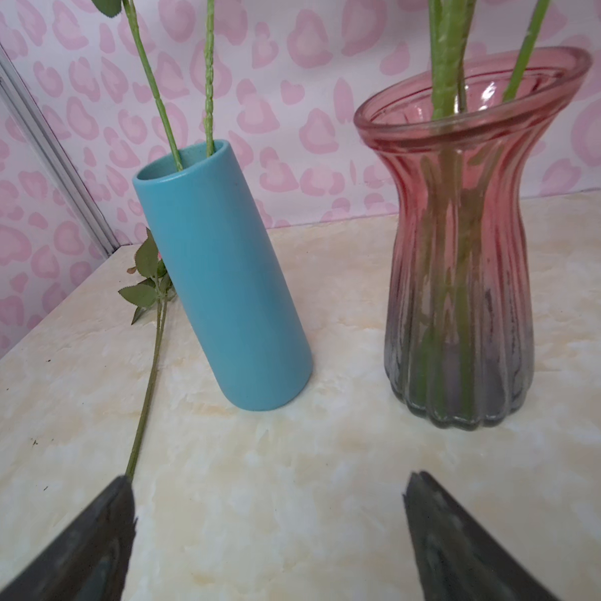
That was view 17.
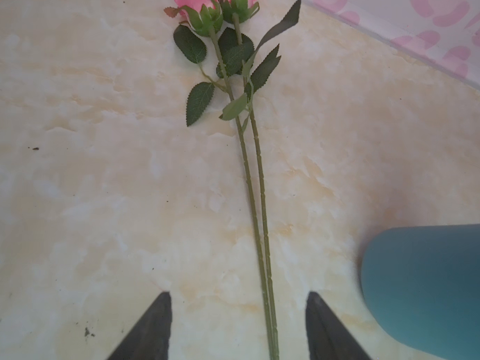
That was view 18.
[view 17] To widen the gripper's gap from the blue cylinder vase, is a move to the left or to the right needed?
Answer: Right.
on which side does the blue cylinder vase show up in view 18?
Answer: Right.
